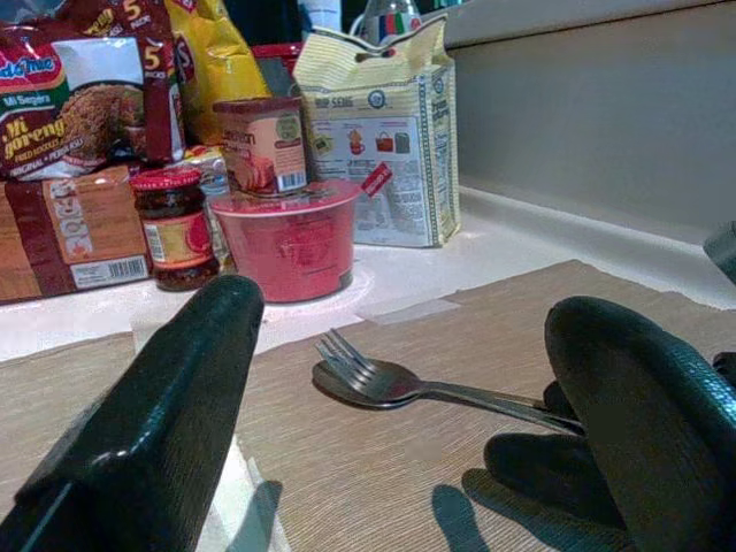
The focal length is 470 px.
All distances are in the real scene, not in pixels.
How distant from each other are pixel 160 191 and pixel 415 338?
257 mm

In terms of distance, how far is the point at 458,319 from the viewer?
1.127 feet

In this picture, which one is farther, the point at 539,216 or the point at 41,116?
the point at 539,216

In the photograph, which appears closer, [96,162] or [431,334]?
[431,334]

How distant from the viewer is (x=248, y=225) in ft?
1.187

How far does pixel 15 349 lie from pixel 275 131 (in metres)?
0.264

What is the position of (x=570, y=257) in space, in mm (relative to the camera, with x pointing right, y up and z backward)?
(191, 18, -438)

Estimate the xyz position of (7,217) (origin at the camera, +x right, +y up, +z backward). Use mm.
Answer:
(-318, 51, -407)

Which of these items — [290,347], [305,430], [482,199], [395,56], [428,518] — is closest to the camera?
[428,518]

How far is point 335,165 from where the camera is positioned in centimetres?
48.8

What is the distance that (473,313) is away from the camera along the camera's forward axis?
1.153 ft

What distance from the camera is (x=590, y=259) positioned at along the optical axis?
0.424 m

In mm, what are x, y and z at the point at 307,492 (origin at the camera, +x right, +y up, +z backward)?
(-28, -98, -208)

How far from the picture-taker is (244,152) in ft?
1.325

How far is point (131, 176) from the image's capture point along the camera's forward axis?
431mm

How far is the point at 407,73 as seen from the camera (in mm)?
423

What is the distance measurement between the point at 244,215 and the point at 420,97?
0.193 metres

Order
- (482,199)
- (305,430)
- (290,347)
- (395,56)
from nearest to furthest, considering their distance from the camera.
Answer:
1. (305,430)
2. (290,347)
3. (395,56)
4. (482,199)

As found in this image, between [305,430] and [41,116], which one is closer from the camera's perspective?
[305,430]

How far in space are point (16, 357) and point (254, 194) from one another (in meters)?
0.215

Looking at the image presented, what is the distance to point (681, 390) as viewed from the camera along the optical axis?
0.065 meters

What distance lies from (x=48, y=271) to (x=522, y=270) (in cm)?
43.9

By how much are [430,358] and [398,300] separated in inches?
3.63
